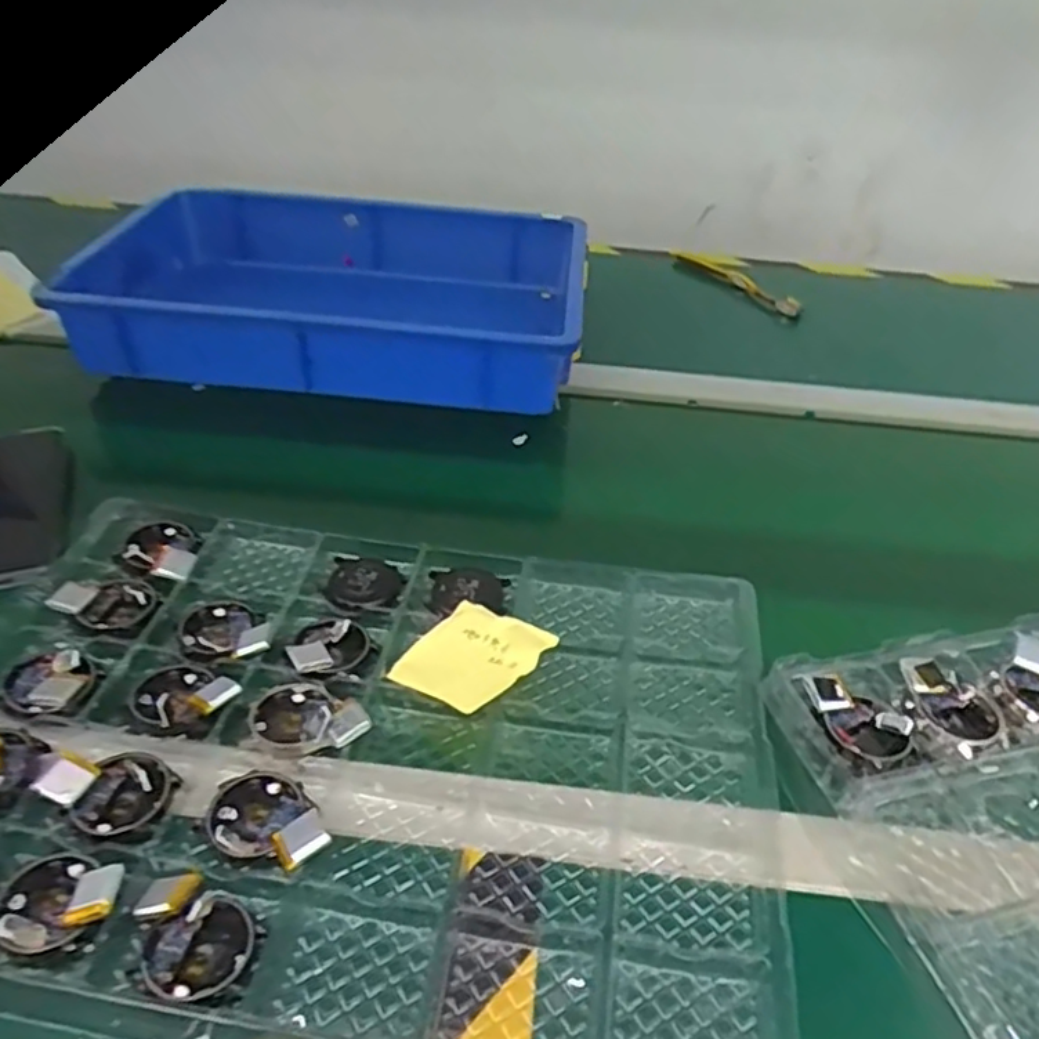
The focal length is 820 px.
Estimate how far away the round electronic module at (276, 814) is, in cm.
38.8
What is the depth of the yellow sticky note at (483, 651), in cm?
47.1
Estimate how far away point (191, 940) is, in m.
0.34
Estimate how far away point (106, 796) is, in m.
0.39
